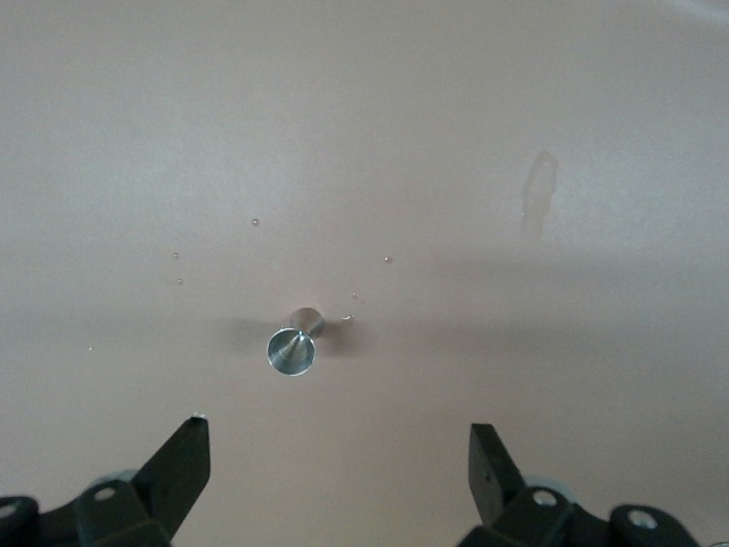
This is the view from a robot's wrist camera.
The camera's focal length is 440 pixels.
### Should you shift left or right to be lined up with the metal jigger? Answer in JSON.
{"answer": "left"}

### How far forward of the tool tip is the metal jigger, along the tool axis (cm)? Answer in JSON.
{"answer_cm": 27.5}

